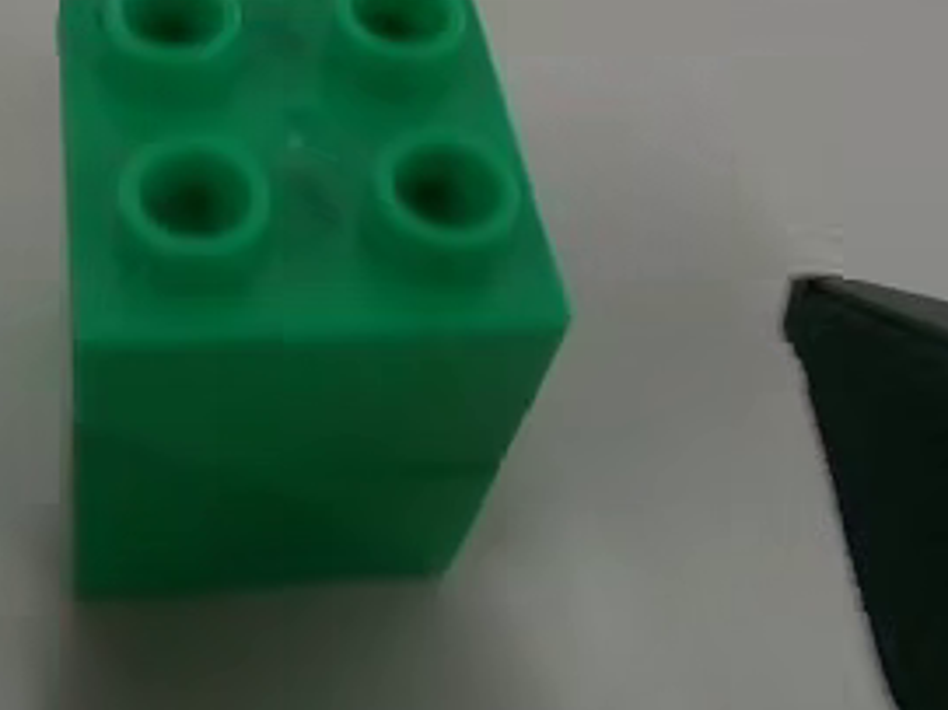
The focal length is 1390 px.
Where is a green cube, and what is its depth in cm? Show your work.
Location: (295, 260)
Opposite edges: (67, 283), (556, 270)
Span in the image = √((556 − 67)² + (283 − 270)²) = 489 px
Physical span ≈ 3.3 cm
Depth = focal length × physical span ÷ span in the image = 1390 × 3.3 ÷ 489 = 9.4 cm
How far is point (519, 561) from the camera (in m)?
0.12
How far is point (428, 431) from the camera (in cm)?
10.1
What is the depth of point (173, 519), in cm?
10.7
